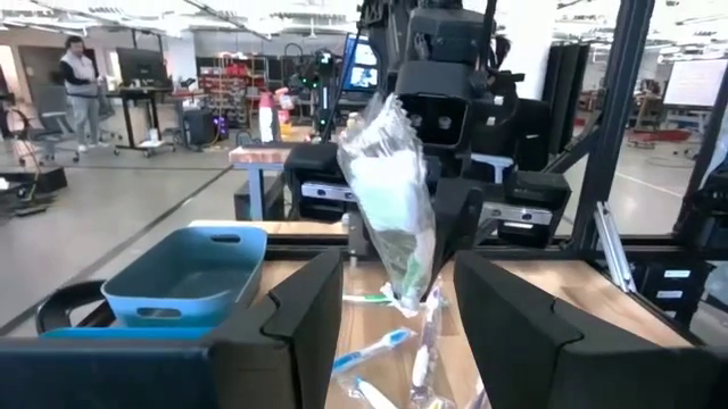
what correction lines the end effector up with the toothbrush seen at (347, 361)? horizontal and vertical
left by 3.2 cm, down by 25.0 cm

What's the remaining forward stroke to the toothbrush seen at (347, 361)?
about 23.5 cm

